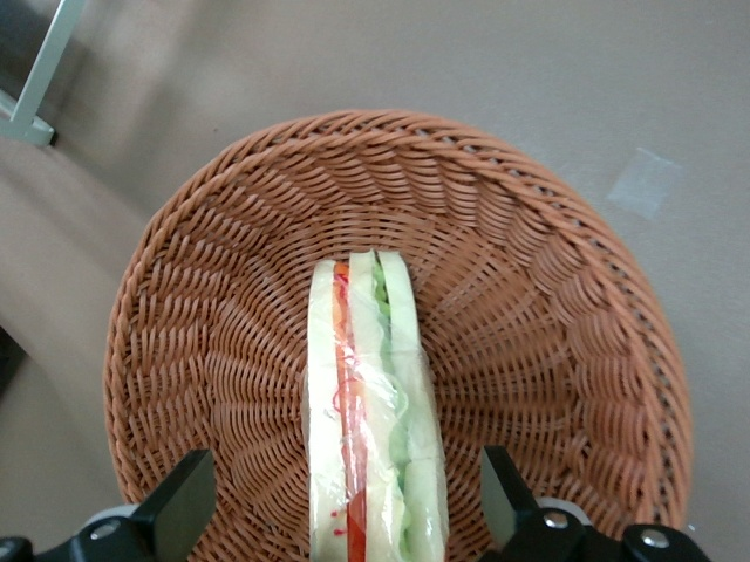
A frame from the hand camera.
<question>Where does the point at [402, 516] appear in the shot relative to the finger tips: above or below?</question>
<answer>below</answer>
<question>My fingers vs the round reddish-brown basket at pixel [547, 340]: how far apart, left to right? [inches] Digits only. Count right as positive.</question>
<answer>3.9</answer>
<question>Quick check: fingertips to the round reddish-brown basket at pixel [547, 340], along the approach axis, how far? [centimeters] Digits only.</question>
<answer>7.3</answer>
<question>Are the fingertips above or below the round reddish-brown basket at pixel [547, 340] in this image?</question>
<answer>below</answer>
